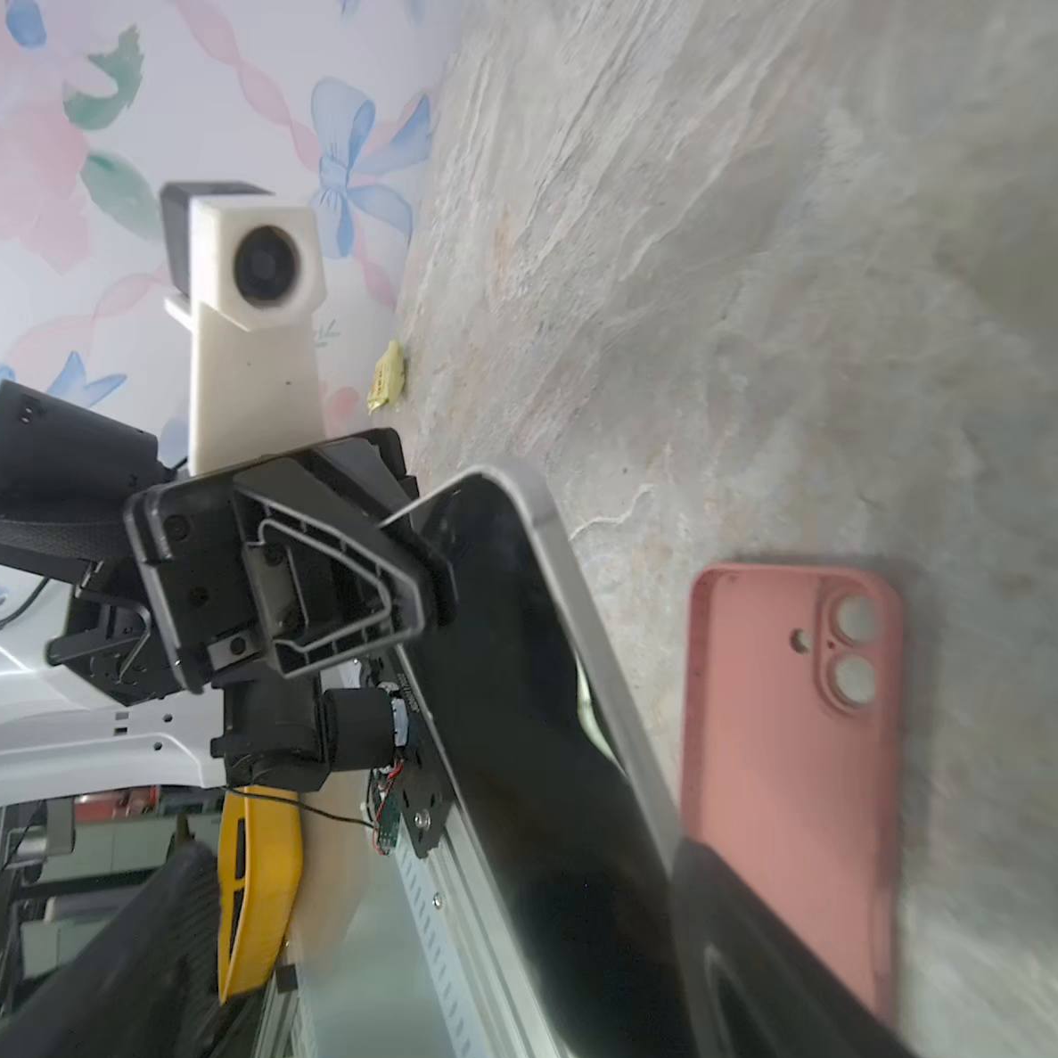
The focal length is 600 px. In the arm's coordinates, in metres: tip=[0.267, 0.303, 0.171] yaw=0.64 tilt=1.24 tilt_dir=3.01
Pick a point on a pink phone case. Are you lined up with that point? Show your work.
Pink phone case: pixel (789, 782)
Where the gripper would land if lowered straight down: (625, 850)
Error right in the image ≈ -0.050 m (as if seen from straight overhead; perspective puts the point's pixel right of the landing spot)
Error up in the image ≈ 0.000 m
Image right, in the arm's axes = (cos(yaw), sin(yaw)) = (cos(0.64), sin(0.64)) = (0.802, 0.597)
Image up, in the arm's axes = (-sin(yaw), cos(yaw)) = (-0.597, 0.802)
Move = error right × image right + error up × image up = -0.050 × (0.802, 0.597) + 0.000 × (-0.597, 0.802) = (-0.040, -0.030) m
New position = tip + move = (0.267, 0.303) + (-0.040, -0.030) = (0.227, 0.273) m
Length of the move = √((-0.040)² + (-0.030)²) = 0.050 m
Lined up (within 0.02 m)? 0.050 ≥ 0.02, so no
